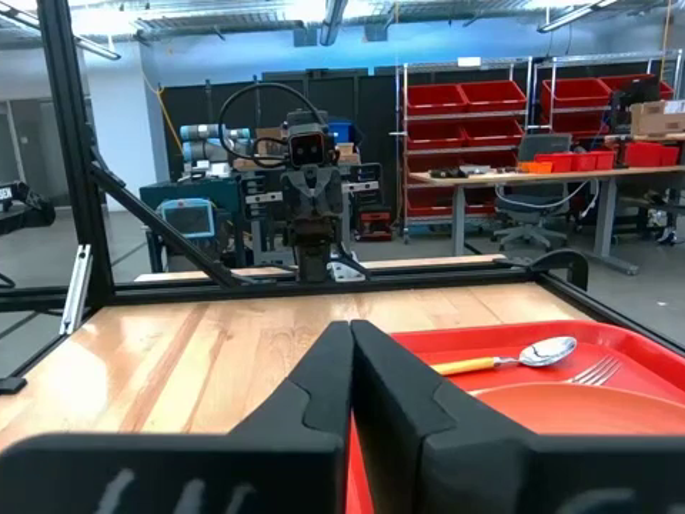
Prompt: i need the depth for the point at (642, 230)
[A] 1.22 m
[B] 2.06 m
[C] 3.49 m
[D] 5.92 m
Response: C

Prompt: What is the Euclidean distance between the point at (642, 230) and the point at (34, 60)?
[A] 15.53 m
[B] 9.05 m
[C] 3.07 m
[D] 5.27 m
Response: D

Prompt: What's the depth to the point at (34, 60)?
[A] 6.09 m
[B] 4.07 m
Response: B

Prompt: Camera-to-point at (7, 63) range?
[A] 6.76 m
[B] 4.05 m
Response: B

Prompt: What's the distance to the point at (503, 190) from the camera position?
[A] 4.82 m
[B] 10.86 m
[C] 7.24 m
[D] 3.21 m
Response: D

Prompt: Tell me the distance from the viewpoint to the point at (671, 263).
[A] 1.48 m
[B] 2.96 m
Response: B

